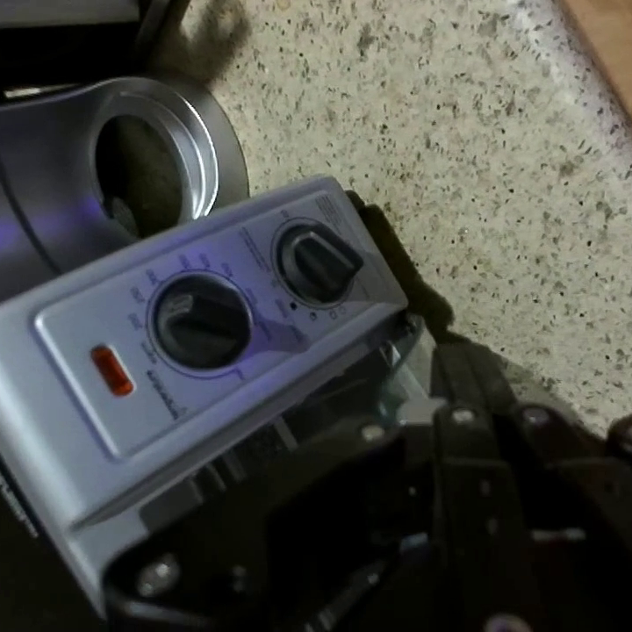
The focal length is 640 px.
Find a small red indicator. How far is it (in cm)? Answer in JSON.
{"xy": [105, 361], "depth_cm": 23.3}
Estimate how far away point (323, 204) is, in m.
0.307
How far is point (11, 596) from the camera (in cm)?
29.1
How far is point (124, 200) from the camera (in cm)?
49.4
